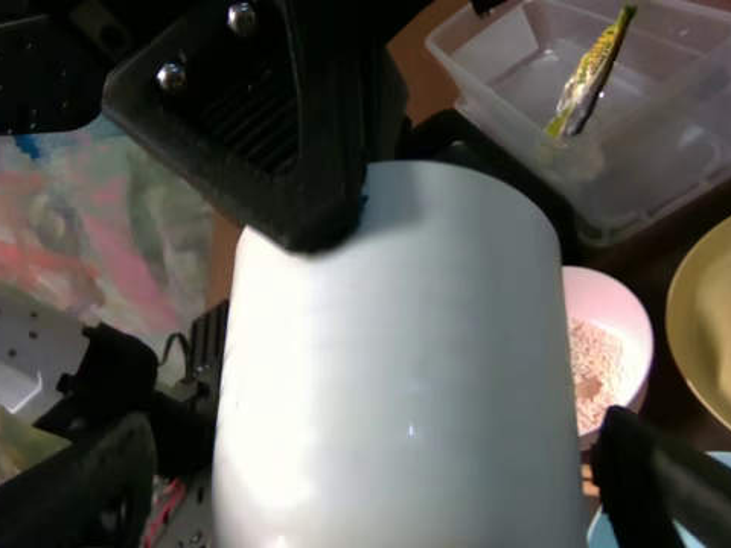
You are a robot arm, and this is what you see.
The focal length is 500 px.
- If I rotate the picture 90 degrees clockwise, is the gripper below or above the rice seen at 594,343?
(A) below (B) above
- B
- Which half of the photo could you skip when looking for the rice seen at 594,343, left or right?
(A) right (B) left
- B
